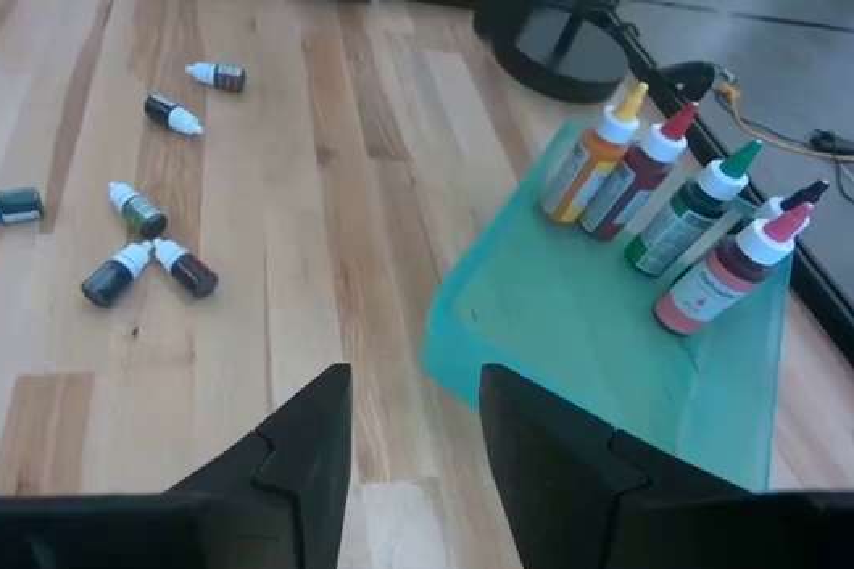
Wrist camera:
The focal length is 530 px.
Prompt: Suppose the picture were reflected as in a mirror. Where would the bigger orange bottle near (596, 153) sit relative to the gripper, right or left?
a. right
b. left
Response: b. left

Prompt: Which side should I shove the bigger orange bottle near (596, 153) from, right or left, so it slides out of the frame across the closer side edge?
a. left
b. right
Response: a. left

